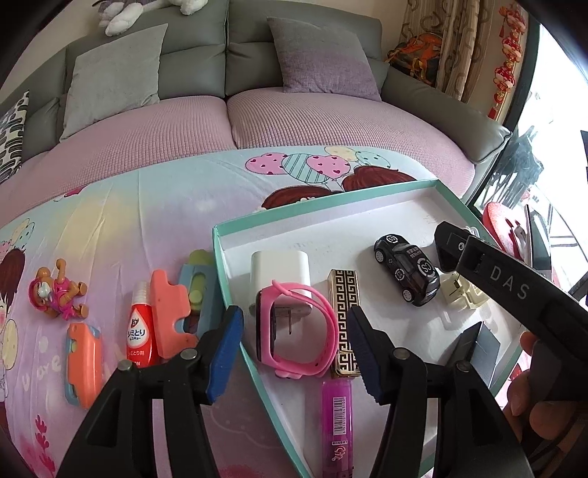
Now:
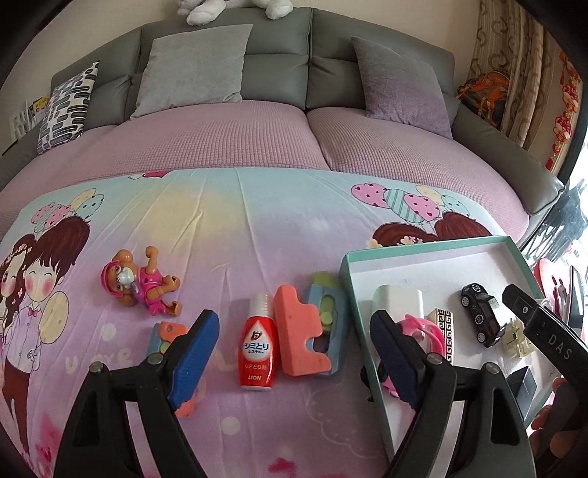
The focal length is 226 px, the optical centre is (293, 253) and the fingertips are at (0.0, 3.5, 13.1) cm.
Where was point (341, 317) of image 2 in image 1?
[211, 294]
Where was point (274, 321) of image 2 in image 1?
[151, 306]
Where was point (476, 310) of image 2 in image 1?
[393, 265]
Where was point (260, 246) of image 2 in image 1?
[147, 238]
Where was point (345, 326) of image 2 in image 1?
[217, 303]
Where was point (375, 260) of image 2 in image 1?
[255, 228]
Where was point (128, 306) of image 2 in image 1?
[54, 317]
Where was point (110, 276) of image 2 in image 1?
[34, 293]
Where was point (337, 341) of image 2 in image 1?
[206, 319]
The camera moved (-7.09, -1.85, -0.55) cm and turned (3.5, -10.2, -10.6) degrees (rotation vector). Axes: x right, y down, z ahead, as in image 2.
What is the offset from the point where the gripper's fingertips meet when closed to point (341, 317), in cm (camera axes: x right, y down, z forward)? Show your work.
Same point in image 1: (211, 294)
Lens distortion: too large to triangulate
Depth by eye ≈ 16.0 cm
Right of the camera ≈ 3.6 cm
Down from the camera ≈ 4.8 cm
From the fingertips = (right, down, depth) - fingertips = (3.6, 4.8, 16.0) - (0.0, 3.5, 13.1) = (3.6, 1.3, 2.9) cm
Is that point where the fingertips would close? no
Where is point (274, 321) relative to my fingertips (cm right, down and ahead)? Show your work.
Same point in image 1: (151, 306)
Lens distortion: too large to triangulate
Depth by eye ≈ 16.0 cm
Right of the camera ≈ -1.3 cm
Down from the camera ≈ 5.0 cm
From the fingertips = (right, down, depth) - fingertips = (-1.3, 5.0, 16.0) - (0.0, 3.5, 13.1) = (-1.3, 1.5, 2.9) cm
Is that point where the fingertips would close? no
